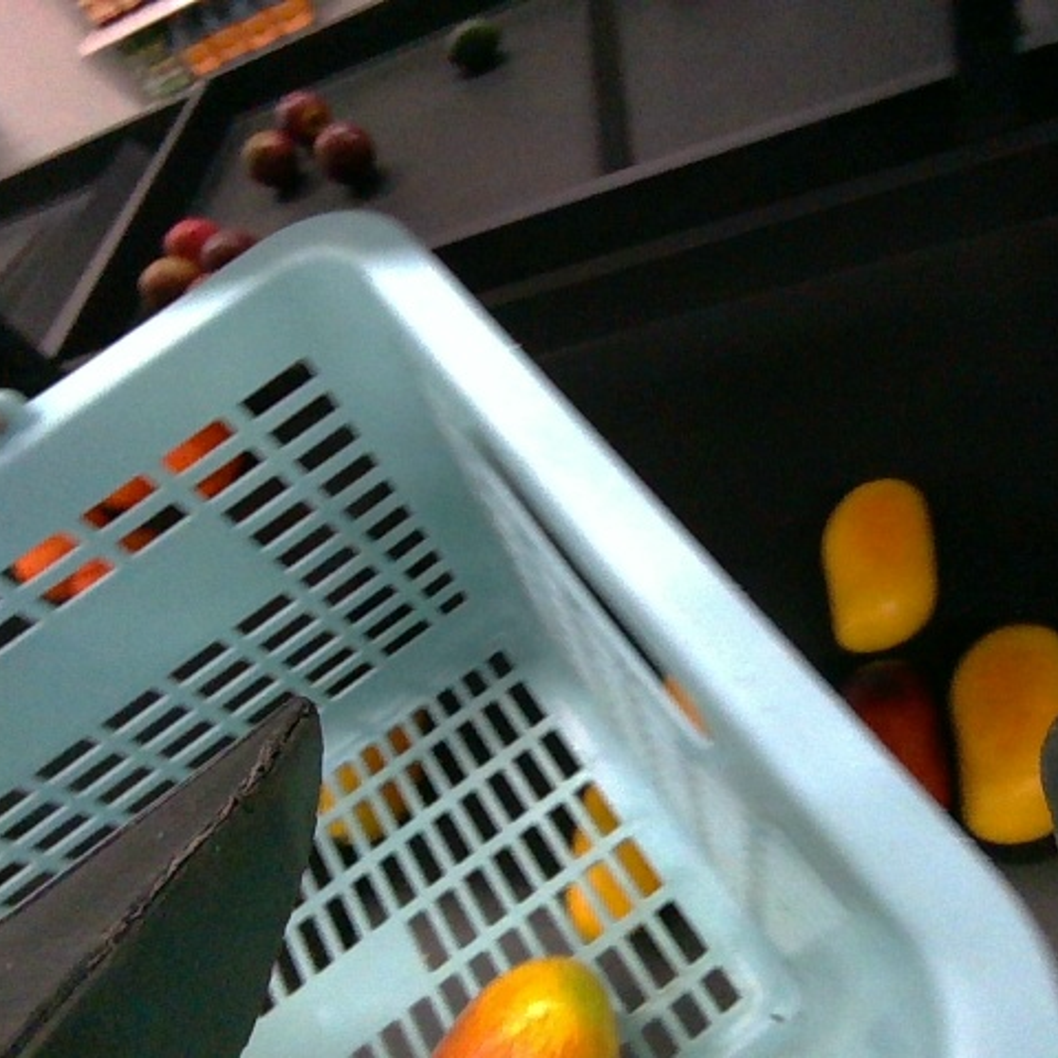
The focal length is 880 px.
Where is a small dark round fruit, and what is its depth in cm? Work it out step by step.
Position in the image: (347, 155)
Edges: (316, 153), (375, 153)
Size in the image = 375 - 316 = 59 px
Physical size ~ 8.1 cm
Depth = focal length * physical size / size in the image = 880 * 8.1 / 59 = 120.8 cm
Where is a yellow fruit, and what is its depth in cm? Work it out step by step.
Position in the image: (880, 552)
Edges: (824, 574), (935, 555)
Size in the image = sqrt((935 - 824)**2 + (574 - 555)**2) = 113 px
Physical size ~ 6.8 cm
Depth = focal length * physical size / size in the image = 880 * 6.8 / 113 = 53.0 cm
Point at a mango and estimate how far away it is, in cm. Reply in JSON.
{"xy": [547, 1008], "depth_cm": 30.3}
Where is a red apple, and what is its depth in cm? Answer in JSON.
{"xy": [184, 241], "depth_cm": 112.4}
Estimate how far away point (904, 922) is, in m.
0.137
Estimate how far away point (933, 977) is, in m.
0.133
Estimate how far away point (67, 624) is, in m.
0.295
